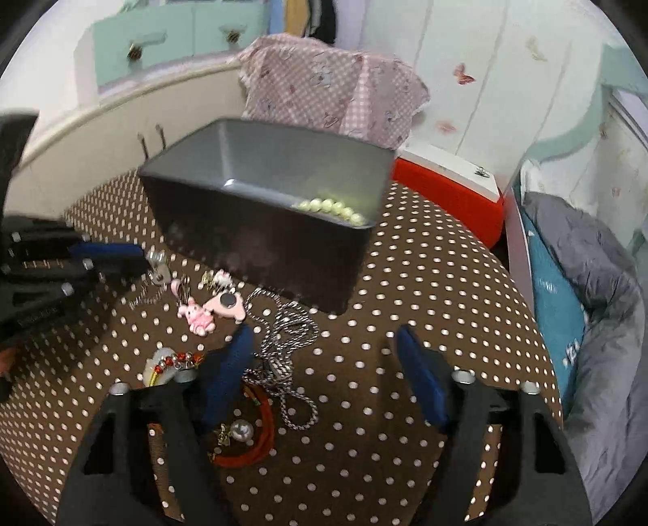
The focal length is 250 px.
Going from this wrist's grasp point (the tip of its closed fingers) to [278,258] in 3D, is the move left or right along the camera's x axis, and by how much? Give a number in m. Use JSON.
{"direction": "left", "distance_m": 0.024}

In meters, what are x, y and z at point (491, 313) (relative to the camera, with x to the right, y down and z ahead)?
(0.126, 0.037, 0.154)

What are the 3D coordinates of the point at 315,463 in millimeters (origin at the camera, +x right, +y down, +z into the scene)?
(-3, 94, 90)

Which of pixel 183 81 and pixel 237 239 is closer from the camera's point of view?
pixel 237 239

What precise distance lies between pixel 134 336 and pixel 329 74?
852 mm

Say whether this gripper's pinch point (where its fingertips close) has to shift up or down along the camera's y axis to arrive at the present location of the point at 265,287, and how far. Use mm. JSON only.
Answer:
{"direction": "up", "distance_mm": 22}

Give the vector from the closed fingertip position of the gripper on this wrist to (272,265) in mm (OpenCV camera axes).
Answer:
(-28, -36, 3)

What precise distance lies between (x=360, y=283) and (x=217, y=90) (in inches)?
34.90

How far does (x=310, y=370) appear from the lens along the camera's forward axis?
0.12 metres

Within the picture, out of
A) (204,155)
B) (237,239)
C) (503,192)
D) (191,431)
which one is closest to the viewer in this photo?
(191,431)

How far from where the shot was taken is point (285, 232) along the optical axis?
11.1 cm

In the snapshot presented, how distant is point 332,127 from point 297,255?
0.78 m

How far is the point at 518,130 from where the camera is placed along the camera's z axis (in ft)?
2.96

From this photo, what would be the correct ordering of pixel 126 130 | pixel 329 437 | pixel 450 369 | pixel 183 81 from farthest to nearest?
pixel 183 81 > pixel 126 130 > pixel 329 437 > pixel 450 369

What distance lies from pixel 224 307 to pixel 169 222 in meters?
0.07

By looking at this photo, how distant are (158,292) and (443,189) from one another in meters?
1.23

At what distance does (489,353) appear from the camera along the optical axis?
5.27 inches

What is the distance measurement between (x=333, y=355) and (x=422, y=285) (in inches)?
3.17

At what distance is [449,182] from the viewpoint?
1.05m

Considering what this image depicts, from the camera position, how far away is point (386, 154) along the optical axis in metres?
0.15

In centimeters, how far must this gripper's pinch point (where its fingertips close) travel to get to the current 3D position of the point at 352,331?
1.9

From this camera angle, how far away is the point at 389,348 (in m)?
0.13

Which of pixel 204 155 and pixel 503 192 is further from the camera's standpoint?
pixel 503 192

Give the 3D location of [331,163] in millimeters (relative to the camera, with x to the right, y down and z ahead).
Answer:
(7, -74, 175)

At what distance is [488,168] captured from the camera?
3.787 ft

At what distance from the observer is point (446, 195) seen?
42.85 inches
